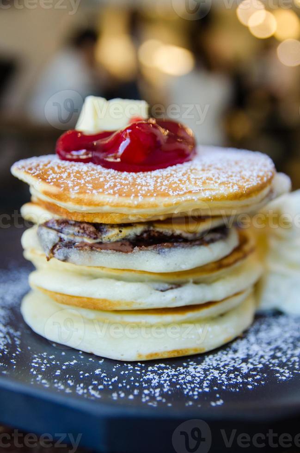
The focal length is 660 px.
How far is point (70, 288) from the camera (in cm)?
26.0
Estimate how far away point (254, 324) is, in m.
0.287
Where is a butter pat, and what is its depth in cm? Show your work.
Position in the image: (109, 113)
Edge pixels: (78, 119), (148, 107)
Size in pixels = sqrt((148 - 78)^2 + (119 - 107)^2) = 71 px
True size: about 3.1 cm
Depth = focal length * true size / size in pixels = 660 * 3.1 / 71 = 28.8 cm
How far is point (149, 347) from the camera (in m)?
0.254
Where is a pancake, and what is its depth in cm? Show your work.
Position in the image: (156, 187)
Edge pixels: (13, 174), (279, 189)
Size in pixels = sqrt((279 - 13)^2 + (189 - 174)^2) = 266 px
True size: about 10.1 cm
Depth = focal length * true size / size in pixels = 660 * 10.1 / 266 = 25.1 cm
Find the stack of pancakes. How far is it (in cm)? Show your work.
Position in the image: (145, 252)
Edge pixels: (30, 274), (287, 187)
Size in pixels = sqrt((287 - 30)^2 + (274 - 187)^2) = 271 px
True size: about 10.7 cm
Depth = focal length * true size / size in pixels = 660 * 10.7 / 271 = 26.1 cm
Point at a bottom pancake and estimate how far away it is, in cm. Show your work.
Position in the image: (132, 331)
Edge pixels: (25, 320), (247, 327)
Size in pixels = sqrt((247 - 25)^2 + (327 - 320)^2) = 222 px
True size: about 8.8 cm
Depth = focal length * true size / size in pixels = 660 * 8.8 / 222 = 26.2 cm
